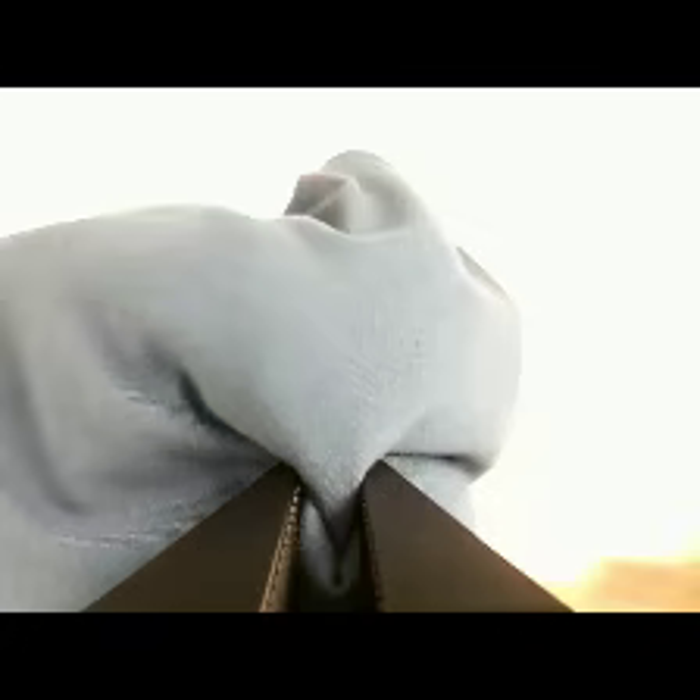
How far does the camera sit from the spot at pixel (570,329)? About 0.507 meters
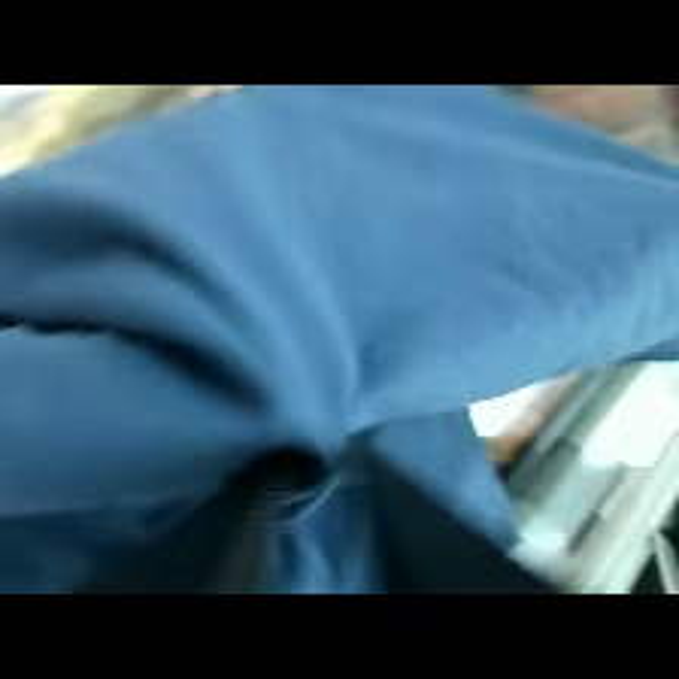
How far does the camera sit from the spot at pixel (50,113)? About 0.268 meters
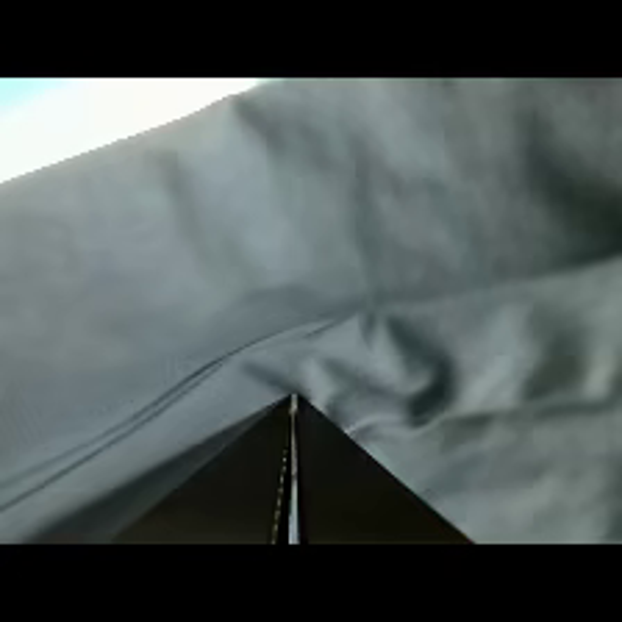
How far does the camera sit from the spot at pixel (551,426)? About 0.238 meters
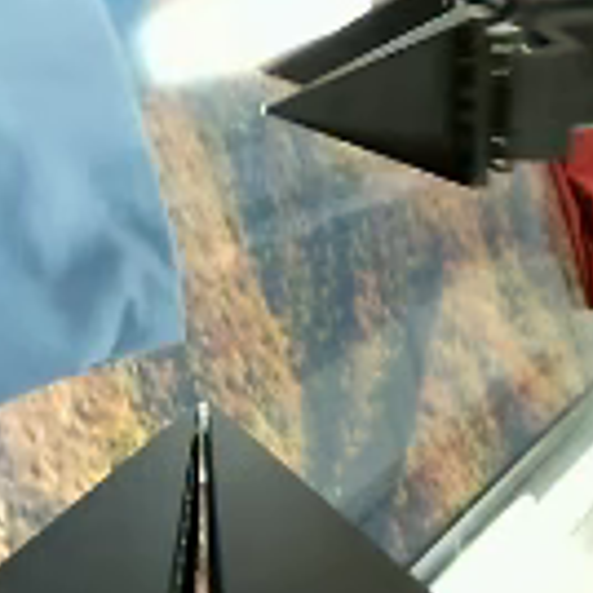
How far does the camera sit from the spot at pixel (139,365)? About 0.535 meters
